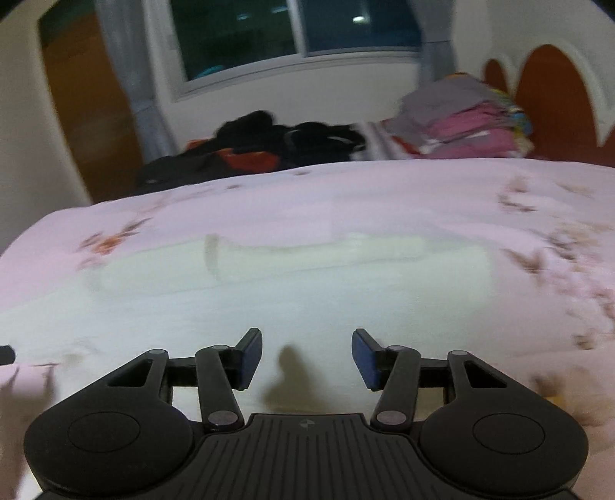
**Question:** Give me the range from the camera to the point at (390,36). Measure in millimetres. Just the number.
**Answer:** 1313

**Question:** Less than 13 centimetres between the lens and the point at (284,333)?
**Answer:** No

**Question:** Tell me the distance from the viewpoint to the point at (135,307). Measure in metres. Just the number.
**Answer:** 0.247

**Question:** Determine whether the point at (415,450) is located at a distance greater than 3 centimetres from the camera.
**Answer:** Yes

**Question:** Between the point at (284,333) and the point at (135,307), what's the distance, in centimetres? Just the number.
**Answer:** 15.9

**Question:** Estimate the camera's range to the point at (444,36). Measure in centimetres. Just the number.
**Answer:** 115.4

